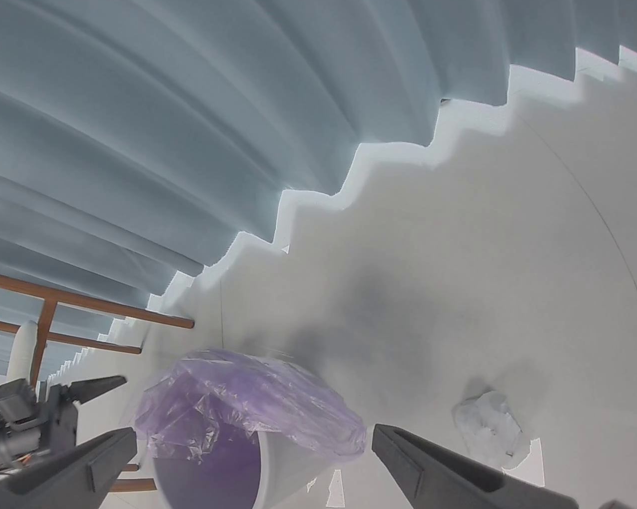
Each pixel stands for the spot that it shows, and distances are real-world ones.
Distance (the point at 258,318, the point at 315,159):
0.344 meters
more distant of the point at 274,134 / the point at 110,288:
The point at 110,288
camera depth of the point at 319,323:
0.471 meters
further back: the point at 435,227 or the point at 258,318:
The point at 258,318
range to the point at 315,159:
0.478 meters
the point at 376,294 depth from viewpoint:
0.439 meters
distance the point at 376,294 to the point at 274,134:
0.318 meters
